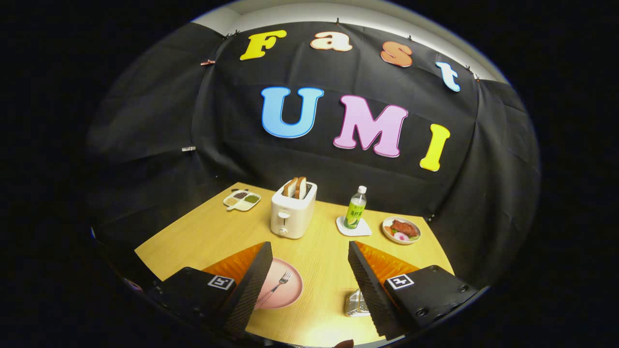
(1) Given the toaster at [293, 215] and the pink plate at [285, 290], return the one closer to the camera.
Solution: The pink plate is nearer the lens.
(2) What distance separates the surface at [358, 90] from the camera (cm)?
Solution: Depth: 65.1 centimetres.
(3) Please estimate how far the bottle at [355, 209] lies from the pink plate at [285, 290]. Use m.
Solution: It comes to 0.407 metres.
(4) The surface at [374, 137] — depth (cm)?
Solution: It's 73.4 centimetres away.
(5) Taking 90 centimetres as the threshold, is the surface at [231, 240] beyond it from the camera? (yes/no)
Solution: No
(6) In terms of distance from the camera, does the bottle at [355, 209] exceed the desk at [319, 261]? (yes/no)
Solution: Yes
